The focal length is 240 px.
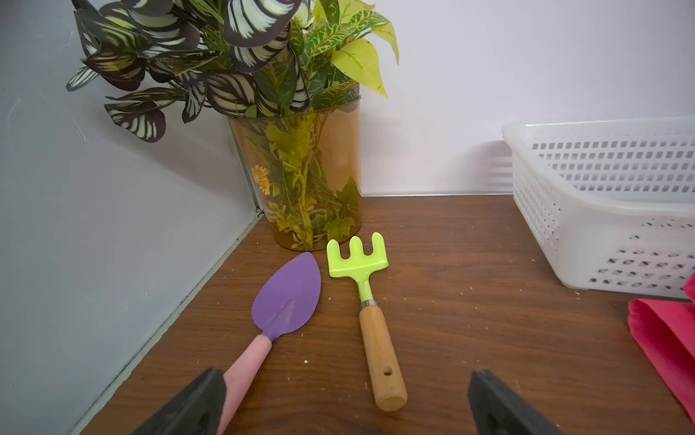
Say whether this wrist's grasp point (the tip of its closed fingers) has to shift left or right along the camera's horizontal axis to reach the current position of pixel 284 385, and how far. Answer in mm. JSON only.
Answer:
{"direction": "left", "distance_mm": 53}

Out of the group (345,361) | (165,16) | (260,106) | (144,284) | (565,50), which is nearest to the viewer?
(165,16)

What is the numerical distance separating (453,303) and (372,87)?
0.215 metres

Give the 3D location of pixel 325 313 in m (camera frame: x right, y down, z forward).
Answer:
(-0.024, 0.080, 0.257)

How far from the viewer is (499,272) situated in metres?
0.280

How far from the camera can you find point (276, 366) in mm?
217

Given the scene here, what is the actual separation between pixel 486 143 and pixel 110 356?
58.4 cm

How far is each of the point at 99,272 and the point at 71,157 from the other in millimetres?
108

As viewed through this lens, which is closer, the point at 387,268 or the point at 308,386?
the point at 308,386

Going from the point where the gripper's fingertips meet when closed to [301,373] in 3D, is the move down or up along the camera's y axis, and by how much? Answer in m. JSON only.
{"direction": "down", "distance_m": 0.063}

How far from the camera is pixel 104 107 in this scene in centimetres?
25.2

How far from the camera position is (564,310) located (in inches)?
9.22

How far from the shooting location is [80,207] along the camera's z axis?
0.238 metres

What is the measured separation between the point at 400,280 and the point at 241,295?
0.629 feet

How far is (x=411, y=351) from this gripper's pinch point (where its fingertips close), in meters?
0.142

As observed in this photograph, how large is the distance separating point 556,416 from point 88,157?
452 mm

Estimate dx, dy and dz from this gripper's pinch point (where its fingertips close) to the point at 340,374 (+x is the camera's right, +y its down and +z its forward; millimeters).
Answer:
(-6, 62, 111)

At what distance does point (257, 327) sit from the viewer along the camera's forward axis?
253 mm

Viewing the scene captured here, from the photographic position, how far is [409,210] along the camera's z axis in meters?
0.410

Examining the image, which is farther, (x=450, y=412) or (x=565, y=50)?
(x=565, y=50)

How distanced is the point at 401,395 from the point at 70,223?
0.327 meters

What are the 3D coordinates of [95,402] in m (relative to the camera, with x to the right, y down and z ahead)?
(-0.250, 0.157, 0.240)

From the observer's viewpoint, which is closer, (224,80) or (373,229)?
(224,80)

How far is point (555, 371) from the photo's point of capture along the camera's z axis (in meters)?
0.192

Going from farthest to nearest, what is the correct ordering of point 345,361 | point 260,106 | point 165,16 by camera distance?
point 260,106
point 345,361
point 165,16

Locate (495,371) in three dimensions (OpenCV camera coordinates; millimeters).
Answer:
(119, 105, 197)

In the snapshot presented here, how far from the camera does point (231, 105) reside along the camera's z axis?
0.792 feet
